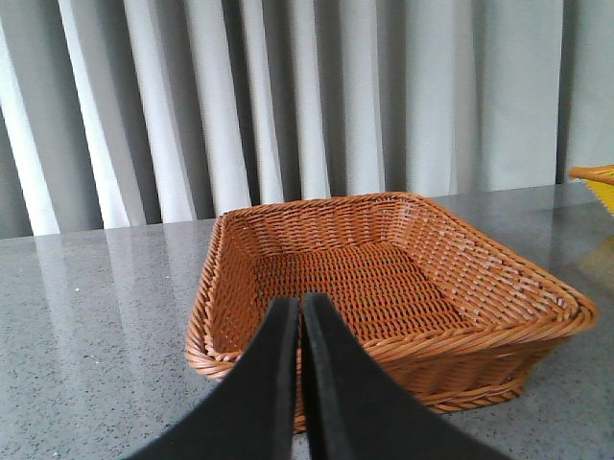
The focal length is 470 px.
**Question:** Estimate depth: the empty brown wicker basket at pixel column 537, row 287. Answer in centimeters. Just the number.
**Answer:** 32.1

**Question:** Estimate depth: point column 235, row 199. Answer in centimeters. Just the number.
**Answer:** 77.7

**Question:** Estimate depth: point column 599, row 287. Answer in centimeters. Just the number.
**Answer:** 44.1

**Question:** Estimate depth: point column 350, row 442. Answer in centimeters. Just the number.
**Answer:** 6.0

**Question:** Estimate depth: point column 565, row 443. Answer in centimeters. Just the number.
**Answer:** 26.3

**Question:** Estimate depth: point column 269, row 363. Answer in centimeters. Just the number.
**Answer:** 8.2

